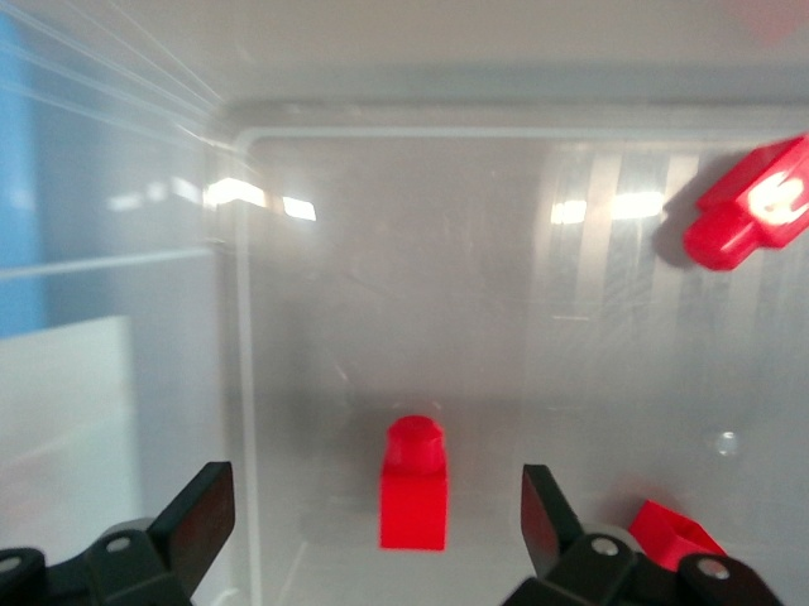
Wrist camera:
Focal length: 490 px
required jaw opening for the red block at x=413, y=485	1.2 in
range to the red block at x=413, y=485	8.7 in
